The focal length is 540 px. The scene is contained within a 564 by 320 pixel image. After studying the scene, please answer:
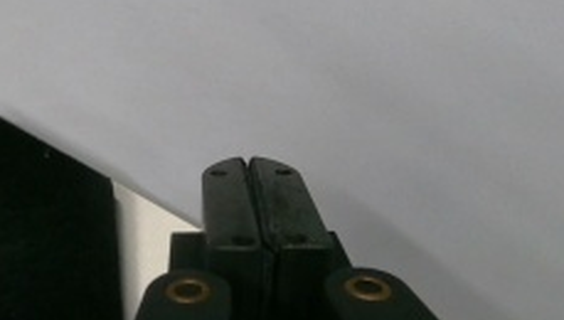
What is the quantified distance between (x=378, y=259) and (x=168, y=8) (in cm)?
9.5

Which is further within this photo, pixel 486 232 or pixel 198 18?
pixel 198 18

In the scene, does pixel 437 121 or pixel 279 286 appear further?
pixel 437 121

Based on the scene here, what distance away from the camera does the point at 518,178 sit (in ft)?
0.461

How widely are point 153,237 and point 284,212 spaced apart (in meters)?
0.057

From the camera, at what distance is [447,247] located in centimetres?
13.4

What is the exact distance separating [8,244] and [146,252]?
0.033 m

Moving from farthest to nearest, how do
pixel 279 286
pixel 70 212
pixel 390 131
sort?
pixel 390 131, pixel 70 212, pixel 279 286

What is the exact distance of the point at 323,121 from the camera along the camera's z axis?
0.479ft

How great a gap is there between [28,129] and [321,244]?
104mm

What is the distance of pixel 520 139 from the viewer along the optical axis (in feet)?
0.475

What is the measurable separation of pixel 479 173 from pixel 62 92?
0.115 m

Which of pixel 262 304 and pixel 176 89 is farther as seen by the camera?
pixel 176 89

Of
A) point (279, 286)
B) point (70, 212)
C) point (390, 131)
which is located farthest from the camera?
point (390, 131)

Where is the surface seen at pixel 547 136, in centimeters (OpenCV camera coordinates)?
(6.5, -0.6, 14.5)

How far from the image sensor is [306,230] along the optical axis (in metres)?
0.084

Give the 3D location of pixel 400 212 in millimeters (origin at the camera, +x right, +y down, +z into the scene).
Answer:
(28, 13, 137)

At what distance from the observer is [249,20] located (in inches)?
6.26

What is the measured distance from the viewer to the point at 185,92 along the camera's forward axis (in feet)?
0.491

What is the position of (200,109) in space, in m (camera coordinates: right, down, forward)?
(-0.023, -0.014, 0.147)

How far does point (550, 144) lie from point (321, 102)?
0.057m

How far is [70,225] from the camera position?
123mm

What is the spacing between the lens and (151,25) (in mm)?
159
